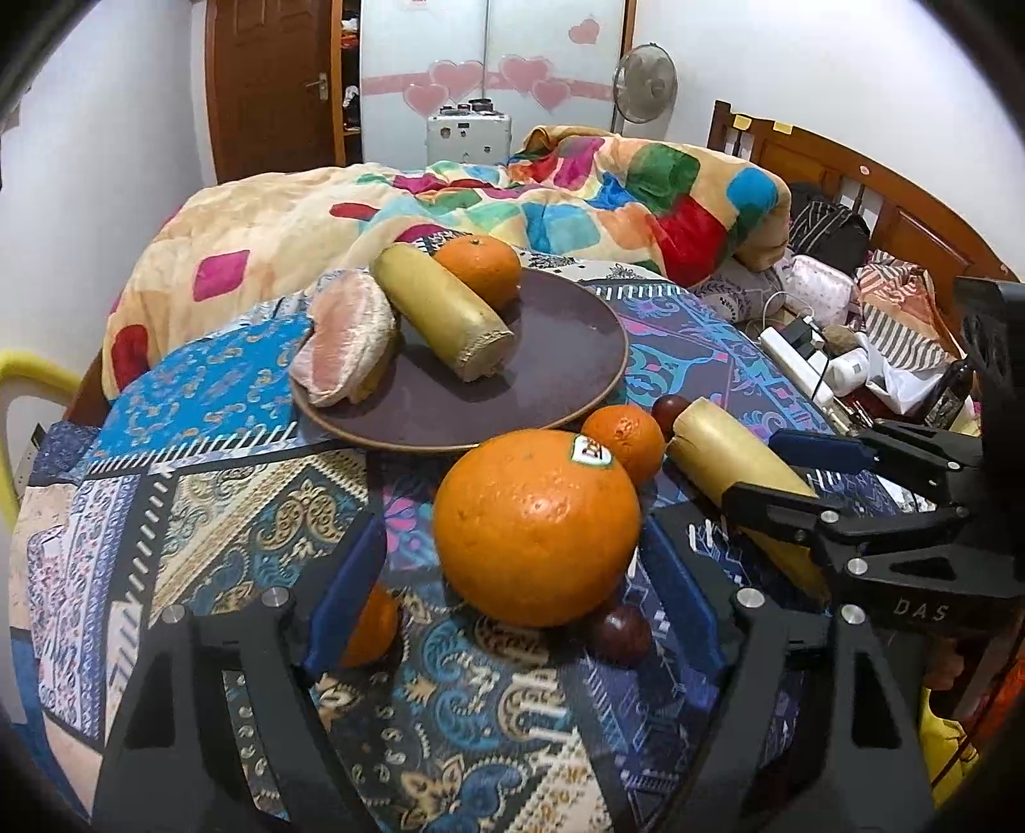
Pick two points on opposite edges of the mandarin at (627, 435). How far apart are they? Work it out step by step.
Physical size ≈ 3.5 cm
Edge pixels: (601, 408), (660, 468)
Size in the image = sqrt((660 - 601)^2 + (468 - 408)^2) = 84 px
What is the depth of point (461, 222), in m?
0.515
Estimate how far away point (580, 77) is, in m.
1.500
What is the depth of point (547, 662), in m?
0.113
